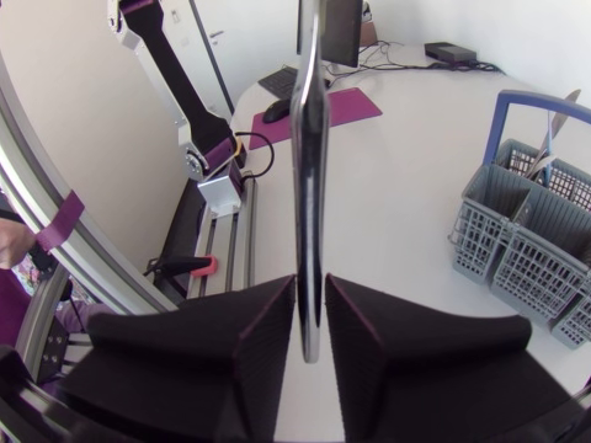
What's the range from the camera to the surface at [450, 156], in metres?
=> roughly 0.459 m
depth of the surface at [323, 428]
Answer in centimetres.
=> roughly 22.6 cm
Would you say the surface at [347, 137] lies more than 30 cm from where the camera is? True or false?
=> true
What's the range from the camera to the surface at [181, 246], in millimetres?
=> roughly 1835 mm
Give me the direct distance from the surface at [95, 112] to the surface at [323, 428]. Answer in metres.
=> roughly 1.843 m
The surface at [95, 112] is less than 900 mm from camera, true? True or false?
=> false
